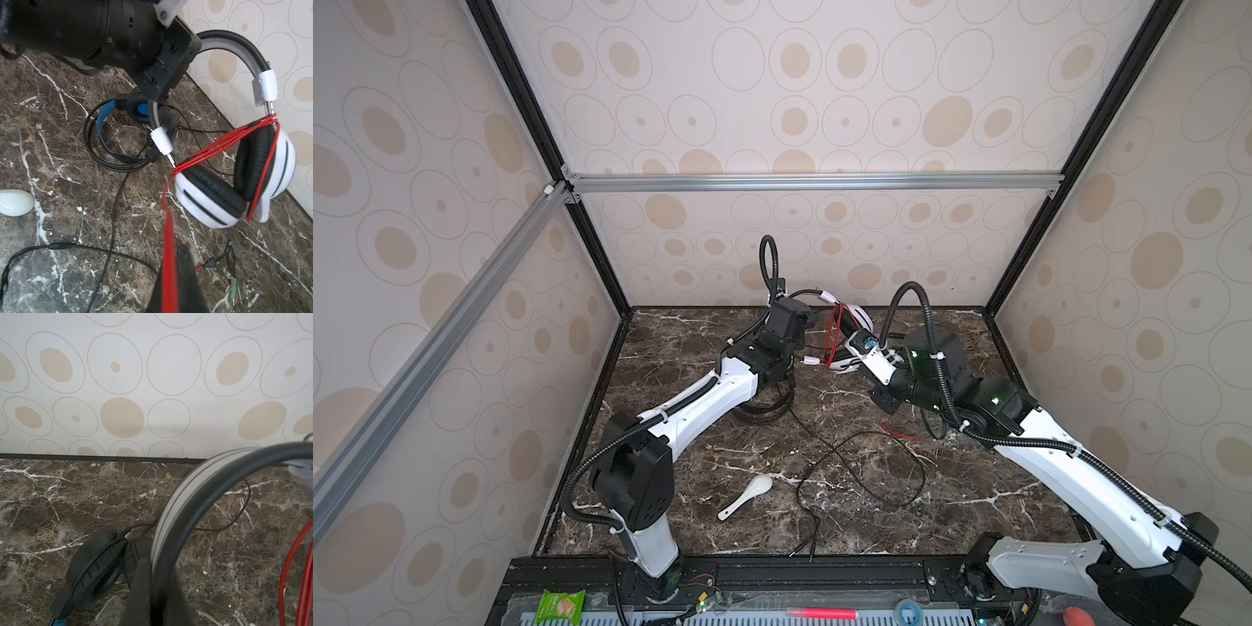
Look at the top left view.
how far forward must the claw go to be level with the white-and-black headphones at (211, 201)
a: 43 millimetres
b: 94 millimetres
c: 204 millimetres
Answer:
b
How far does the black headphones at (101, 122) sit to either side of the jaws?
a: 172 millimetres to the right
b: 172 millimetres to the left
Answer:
b
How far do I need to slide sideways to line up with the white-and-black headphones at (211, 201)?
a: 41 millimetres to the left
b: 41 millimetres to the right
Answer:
b
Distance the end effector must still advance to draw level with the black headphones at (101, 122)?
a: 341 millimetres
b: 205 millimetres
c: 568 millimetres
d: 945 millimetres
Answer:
a
